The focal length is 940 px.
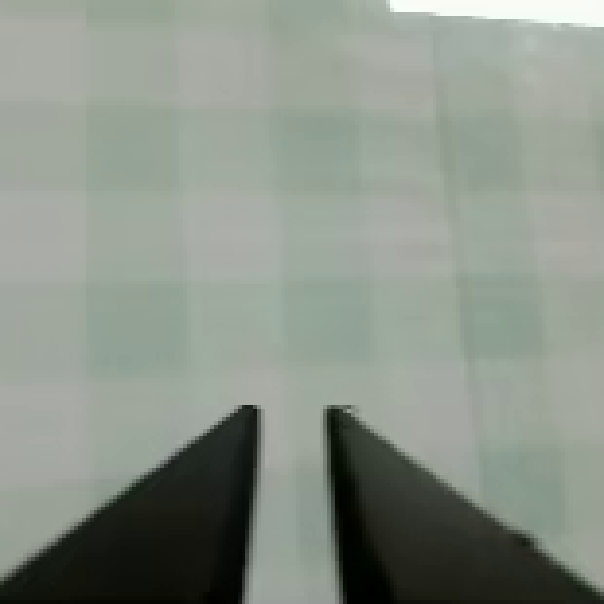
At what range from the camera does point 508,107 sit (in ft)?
1.407

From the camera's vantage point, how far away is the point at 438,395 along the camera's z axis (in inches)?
15.14

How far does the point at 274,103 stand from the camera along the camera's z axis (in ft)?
1.311

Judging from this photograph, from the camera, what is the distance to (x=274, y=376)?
36.9 cm

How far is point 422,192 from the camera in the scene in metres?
0.406

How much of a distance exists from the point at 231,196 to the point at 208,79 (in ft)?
0.174

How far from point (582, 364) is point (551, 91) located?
0.426 ft

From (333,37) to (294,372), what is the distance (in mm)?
153

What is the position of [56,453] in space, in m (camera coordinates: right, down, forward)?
(-0.089, 0.055, 0.341)

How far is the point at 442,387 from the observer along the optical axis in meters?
0.386

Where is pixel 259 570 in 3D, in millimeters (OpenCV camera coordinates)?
(-16, 100, 349)

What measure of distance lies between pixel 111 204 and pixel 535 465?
8.00 inches

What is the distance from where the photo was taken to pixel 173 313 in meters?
0.365

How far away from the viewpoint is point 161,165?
379 mm

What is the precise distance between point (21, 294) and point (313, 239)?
4.64 inches

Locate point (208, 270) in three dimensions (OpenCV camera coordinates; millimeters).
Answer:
(-37, -12, 373)

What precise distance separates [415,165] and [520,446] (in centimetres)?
12.8

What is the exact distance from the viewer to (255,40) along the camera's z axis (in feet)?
1.330
